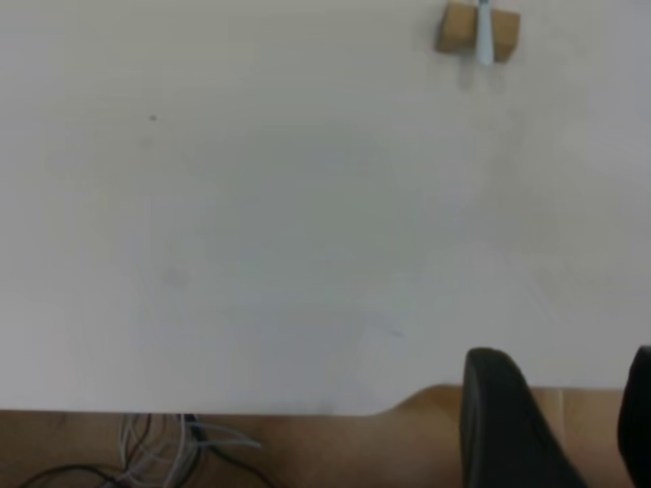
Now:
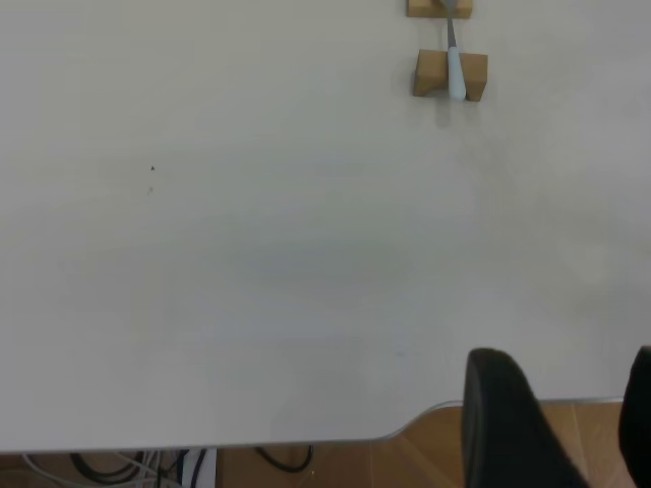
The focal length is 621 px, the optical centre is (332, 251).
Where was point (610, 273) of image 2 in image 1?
[618, 264]
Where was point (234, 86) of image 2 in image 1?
[244, 25]
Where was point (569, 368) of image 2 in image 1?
[563, 358]
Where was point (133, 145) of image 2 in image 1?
[134, 86]
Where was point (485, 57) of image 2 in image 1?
[518, 17]
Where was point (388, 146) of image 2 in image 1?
[404, 108]
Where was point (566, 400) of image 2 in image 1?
[556, 389]
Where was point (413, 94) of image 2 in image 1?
[436, 48]
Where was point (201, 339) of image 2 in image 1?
[200, 302]
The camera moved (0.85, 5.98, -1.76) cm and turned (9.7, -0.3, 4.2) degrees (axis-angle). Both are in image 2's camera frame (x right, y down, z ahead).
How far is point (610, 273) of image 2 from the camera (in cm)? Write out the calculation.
In image 1: (618, 264)
Lens distortion: small
Without the rotation = (618, 264) rotated by (-9.7, 0.3, -4.2) degrees = (630, 349)
Parallax in y = 349 − 273 = 76 px
Pixels from centre = 349 − 251 = 98 px
Depth = (focal length × move down − pixels from centre × move ahead) / parallax = (621 × 5.98 − 98 × (-1.76)) / 76 = (3713.58 − (-172.48)) / 76 = 3886.06 / 76 = 51.1 cm
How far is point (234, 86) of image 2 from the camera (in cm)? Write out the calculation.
In image 1: (244, 25)
Lens distortion: small
Without the rotation = (244, 25) rotated by (-9.7, 0.3, -4.2) degrees = (239, 145)
Parallax in y = 145 − 86 = 59 px
Pixels from centre = 145 − 251 = -106 px
Depth = (focal length × move down − pixels from centre × move ahead) / parallax = (621 × 5.98 − (-106) × (-1.76)) / 59 = (3713.58 − 186.56) / 59 = 3527.02 / 59 = 59.8 cm
